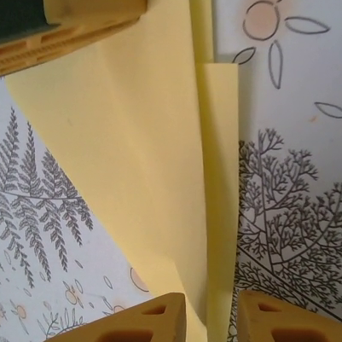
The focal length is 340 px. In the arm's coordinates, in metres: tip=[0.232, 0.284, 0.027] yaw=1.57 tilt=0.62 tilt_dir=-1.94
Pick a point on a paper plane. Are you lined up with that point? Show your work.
Paper plane: at (150, 153)
Where the gripper would land, going straight down: (232, 289)
Gap right in the picture ≈ -0.029 m
Gap up in the picture ≈ 0.040 m
Picture right, in the arm's axes = (cos(yaw), sin(yaw)) = (cos(1.57), sin(1.57)) = (0.001, 1.000)
Picture up, in the arm's axes = (-sin(yaw), cos(yaw)) = (-1.000, 0.001)
Move = gap right · picture right + gap up · picture up = -0.029 · (0.001, 1.000) + 0.040 · (-1.000, 0.001) = (-0.040, -0.029) m
Target = tip + move = (0.232, 0.284) + (-0.040, -0.029) = (0.192, 0.255) m
Length of the move = √((-0.040)² + (-0.029)²) = 0.049 m
Lined up (within 0.02 m)? 0.049 ≥ 0.02, so no
